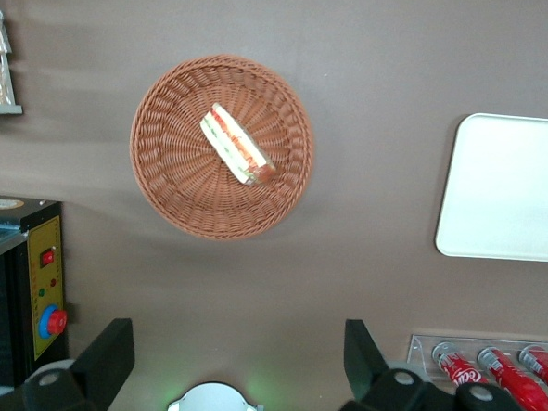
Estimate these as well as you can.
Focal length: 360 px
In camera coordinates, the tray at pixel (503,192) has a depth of 67.3 cm.
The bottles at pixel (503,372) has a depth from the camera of 69.9 cm.
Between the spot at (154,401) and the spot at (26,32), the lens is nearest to the spot at (26,32).
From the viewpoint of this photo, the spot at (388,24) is 59.6 cm away.
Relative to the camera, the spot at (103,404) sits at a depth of 11.9 cm.
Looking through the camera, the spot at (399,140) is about 64.4 cm away.
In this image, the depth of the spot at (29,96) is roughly 59.2 cm.
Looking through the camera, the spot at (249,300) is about 70.3 cm away.
